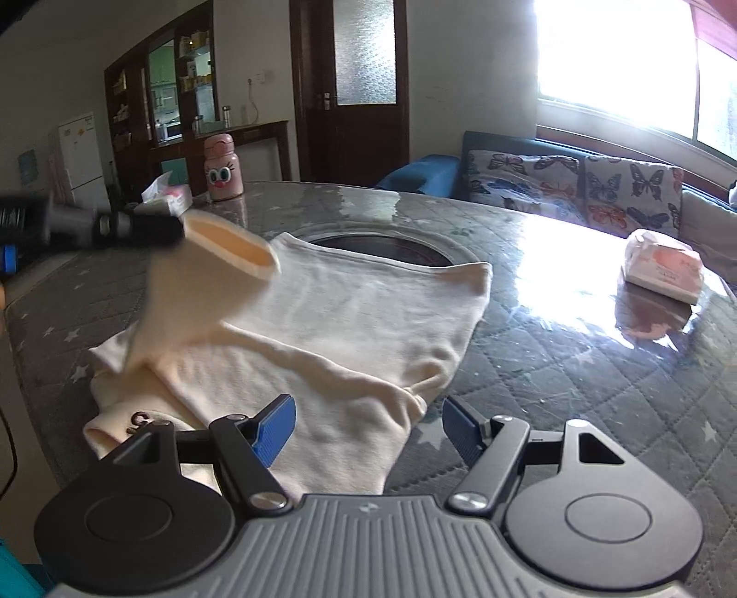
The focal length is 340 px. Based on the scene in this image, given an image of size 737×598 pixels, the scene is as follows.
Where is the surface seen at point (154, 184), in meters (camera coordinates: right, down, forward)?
(-0.433, -0.273, 0.559)

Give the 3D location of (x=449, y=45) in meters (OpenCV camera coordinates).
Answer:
(0.476, -1.603, 1.486)

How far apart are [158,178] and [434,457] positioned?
715 millimetres

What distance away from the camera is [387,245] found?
442 mm

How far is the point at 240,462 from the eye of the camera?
2.67 inches

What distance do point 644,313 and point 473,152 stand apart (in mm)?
1631

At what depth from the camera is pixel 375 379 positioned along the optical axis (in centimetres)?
21.5

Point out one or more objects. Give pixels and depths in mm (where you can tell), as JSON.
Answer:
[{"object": "pink cartoon-faced bottle", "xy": [221, 168], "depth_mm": 649}, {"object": "blue sofa", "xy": [502, 143], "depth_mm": 1600}, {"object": "tissue box", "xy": [168, 196], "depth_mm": 572}, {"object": "white-and-pink packet", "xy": [663, 272]}]

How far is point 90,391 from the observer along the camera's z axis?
229mm

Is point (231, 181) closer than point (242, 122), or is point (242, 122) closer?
point (231, 181)

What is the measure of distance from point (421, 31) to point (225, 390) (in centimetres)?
221.3

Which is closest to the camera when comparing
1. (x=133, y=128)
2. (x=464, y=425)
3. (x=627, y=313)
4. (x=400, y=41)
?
(x=464, y=425)

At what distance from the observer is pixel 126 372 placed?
0.749 ft

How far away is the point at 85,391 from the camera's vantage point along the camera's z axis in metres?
0.23

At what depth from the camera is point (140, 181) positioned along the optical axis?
3.34m

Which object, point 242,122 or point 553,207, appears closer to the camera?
point 553,207

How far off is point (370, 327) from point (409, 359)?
5.7cm

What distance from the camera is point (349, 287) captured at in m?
0.35
